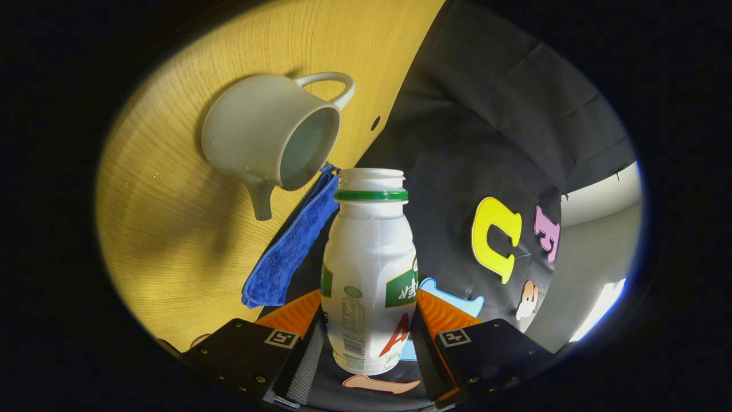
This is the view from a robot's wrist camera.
what is distance of pixel (366, 210) to the camera
Measure in millimeters.
Approximately 81 millimeters.
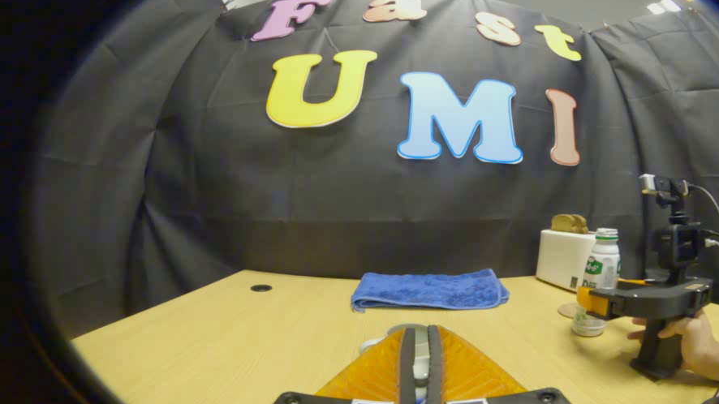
what is distance of the lid at (421, 353) to the camera
Measure in millimeters.
Approximately 87 millimeters.
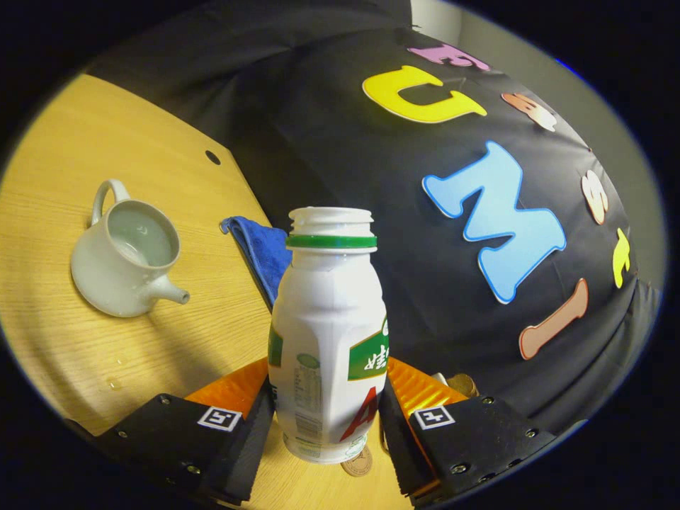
what is distance of the bottle at (326, 340) to the camera
Measure in millimeters.
Approximately 72 millimeters.
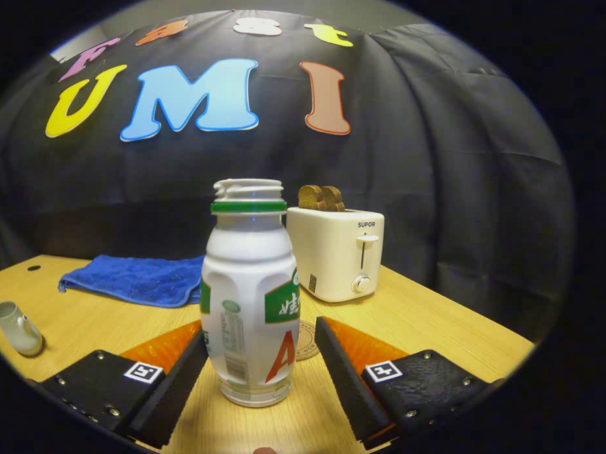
what is distance of the coaster at (306, 342) to the camera
Measure in millimeters.
Approximately 218 millimeters.
